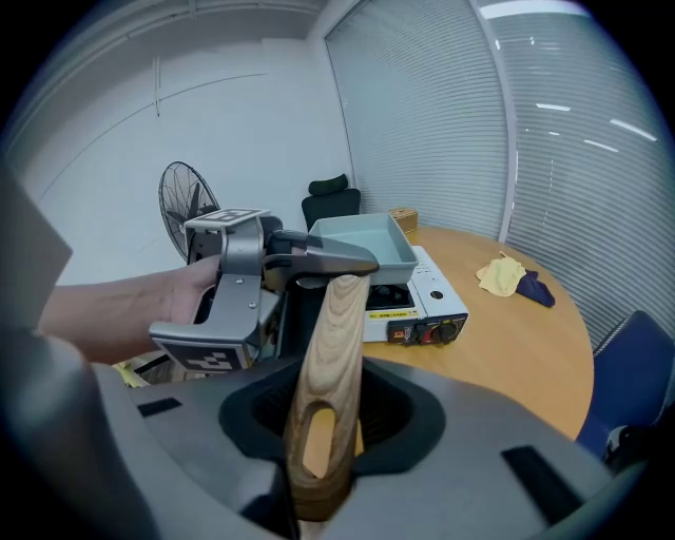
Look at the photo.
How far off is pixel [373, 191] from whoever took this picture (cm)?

Roughly 104.6 cm.

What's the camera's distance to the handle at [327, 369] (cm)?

Roughly 8.4 cm.

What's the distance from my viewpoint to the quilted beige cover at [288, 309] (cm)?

Not in the image.

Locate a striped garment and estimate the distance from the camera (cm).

Striped garment not found.

